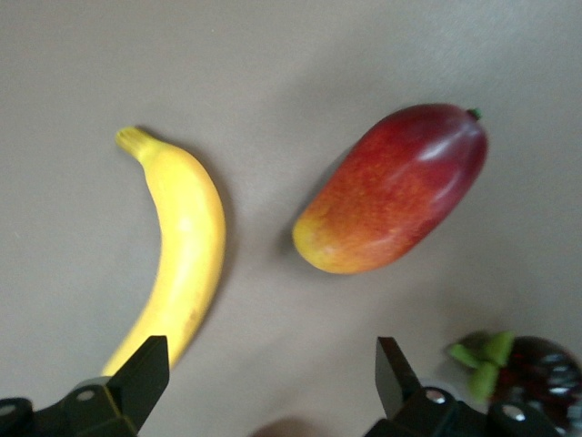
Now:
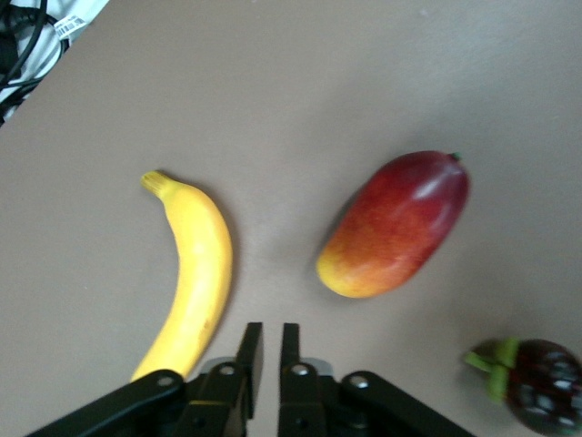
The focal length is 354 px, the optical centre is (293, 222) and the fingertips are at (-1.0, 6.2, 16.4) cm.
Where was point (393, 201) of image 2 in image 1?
[394, 160]
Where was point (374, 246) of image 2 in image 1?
[364, 213]
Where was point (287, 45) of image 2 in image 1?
out of view
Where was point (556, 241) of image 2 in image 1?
[571, 228]
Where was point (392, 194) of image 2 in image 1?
[393, 151]
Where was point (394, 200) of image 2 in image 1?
[395, 159]
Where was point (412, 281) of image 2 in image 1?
[403, 260]
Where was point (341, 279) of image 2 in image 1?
[320, 250]
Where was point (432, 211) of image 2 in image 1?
[440, 176]
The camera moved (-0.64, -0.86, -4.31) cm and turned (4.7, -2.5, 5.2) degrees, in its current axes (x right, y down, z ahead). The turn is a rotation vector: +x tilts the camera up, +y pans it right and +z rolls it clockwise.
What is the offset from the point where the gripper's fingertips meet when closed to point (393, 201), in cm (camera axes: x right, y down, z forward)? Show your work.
Match in image 1: (394, 160)
Lens distortion: small
Corrected for the turn = (394, 160) rotated by (-4.7, 2.5, -5.2) degrees = (405, 179)
Disparity in y = 179 - 201 = -22 px
Pixels from centre = 179 - 222 = -43 px
Depth = (focal length * move down - pixels from centre * move ahead) / disparity = (354 * (-0.86) - (-43) * (-4.31)) / (-22) = (-304.44 - 185.33) / (-22) = -489.77 / (-22) = 22.3 cm
Right of the camera = (x - centre x) * depth / focal length = (393 - 293) * 22.3 / 354 = 6.3 cm
Down from the camera = (y - centre y) * depth / focal length = (201 - 222) * 22.3 / 354 = -1.3 cm
From the fingertips = (right, down, depth) - fingertips = (6.3, -1.3, 22.3) - (-1.0, 6.2, 16.4) = (7.3, -7.5, 5.9) cm
Between the fingers? no
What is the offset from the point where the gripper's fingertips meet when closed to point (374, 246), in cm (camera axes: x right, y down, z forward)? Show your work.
Match in image 1: (364, 213)
Lens distortion: small
Corrected for the turn = (364, 213) rotated by (-4.7, 2.5, -5.2) degrees = (380, 235)
Disparity in y = 235 - 246 = -11 px
Pixels from centre = 235 - 222 = 13 px
Depth = (focal length * move down - pixels from centre * move ahead) / disparity = (354 * (-0.86) - 13 * (-4.31)) / (-11) = (-304.44 - (-56.03)) / (-11) = -248.41 / (-11) = 22.6 cm
Right of the camera = (x - centre x) * depth / focal length = (374 - 293) * 22.6 / 354 = 5.2 cm
Down from the camera = (y - centre y) * depth / focal length = (246 - 222) * 22.6 / 354 = 1.5 cm
From the fingertips = (right, down, depth) - fingertips = (5.2, 1.5, 22.6) - (-1.0, 6.2, 16.4) = (6.2, -4.7, 6.2) cm
Between the fingers? no
